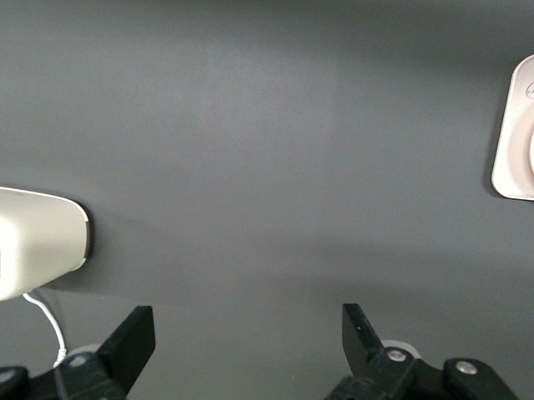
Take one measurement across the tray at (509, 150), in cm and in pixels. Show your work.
Physical size ≈ 19.6 cm
Opposite edges: (512, 73), (512, 198)
Size in pixels = 198 - 73 = 125 px
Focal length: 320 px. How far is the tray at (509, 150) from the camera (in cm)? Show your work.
Depth = focal length * physical size / size in pixels = 320 * 19.6 / 125 = 50.2 cm
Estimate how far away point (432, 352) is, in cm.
57.6
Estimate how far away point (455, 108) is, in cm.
51.3
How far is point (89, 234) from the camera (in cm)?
59.0
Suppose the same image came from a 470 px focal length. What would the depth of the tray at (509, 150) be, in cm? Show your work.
Depth = focal length * physical size / size in pixels = 470 * 19.6 / 125 = 73.7 cm
